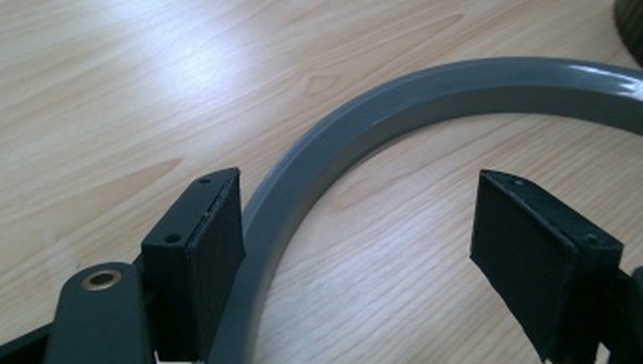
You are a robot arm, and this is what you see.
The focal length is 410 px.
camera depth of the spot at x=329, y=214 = 6.0 in
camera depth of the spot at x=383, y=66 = 8.0 in
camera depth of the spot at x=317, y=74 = 7.8 in
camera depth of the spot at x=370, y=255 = 5.6 in
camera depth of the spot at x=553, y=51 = 8.5 in
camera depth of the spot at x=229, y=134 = 6.8 in
